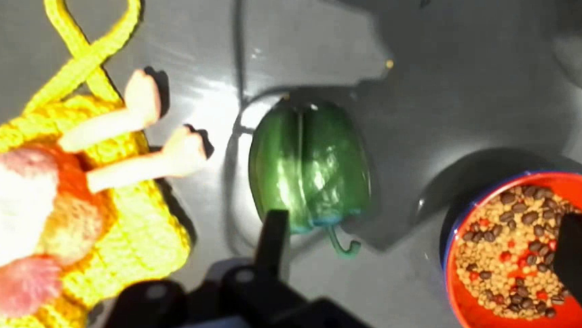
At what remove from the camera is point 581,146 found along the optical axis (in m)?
0.369

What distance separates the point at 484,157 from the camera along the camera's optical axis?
0.371 metres

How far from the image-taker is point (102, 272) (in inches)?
14.15

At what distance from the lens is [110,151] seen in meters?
0.339

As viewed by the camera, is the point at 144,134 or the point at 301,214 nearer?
the point at 301,214

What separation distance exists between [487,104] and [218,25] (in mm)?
205

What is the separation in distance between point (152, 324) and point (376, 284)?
0.314 meters

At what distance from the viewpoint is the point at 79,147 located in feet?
1.077

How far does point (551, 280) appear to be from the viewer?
14.73 inches

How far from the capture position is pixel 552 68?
360 millimetres

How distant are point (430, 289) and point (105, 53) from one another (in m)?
0.298

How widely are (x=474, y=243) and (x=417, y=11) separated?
6.98 inches

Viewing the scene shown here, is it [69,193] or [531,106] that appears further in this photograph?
[531,106]

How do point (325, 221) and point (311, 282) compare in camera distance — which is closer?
point (325, 221)

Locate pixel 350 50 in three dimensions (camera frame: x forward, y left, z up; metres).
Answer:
(0.359, -0.043, 0.082)

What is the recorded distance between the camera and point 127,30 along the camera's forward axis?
35.0 centimetres

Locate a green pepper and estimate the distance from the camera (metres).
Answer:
(309, 164), 0.284 metres

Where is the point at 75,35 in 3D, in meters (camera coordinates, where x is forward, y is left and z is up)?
(0.350, 0.143, 0.086)
